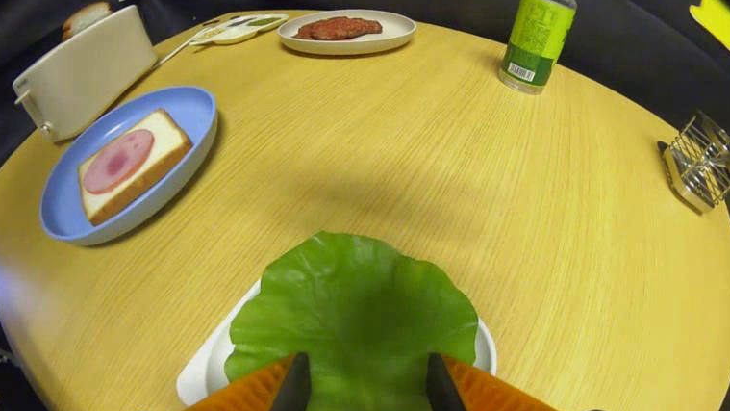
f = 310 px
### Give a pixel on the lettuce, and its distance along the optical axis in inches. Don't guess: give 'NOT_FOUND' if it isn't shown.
column 351, row 323, 6 inches

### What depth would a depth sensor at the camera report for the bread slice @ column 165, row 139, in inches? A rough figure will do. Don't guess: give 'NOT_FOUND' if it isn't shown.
9

